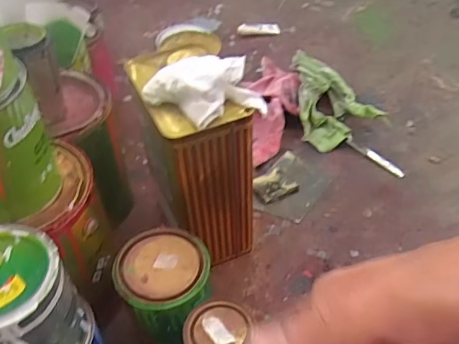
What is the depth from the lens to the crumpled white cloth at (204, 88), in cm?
51.8
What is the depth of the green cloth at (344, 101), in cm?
86.2
